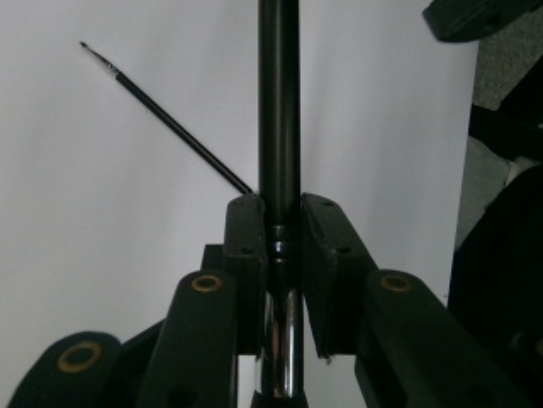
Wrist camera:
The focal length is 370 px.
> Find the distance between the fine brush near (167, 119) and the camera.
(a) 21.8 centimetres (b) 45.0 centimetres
(a)
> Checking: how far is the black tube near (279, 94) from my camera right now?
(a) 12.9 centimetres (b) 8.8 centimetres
(b)
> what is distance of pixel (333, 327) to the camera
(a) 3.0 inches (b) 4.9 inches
(a)
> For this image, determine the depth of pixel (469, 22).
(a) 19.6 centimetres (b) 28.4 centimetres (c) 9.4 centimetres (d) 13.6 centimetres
(c)
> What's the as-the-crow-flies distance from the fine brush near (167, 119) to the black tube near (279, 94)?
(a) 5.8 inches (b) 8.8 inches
(a)
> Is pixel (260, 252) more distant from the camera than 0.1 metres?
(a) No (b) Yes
(a)
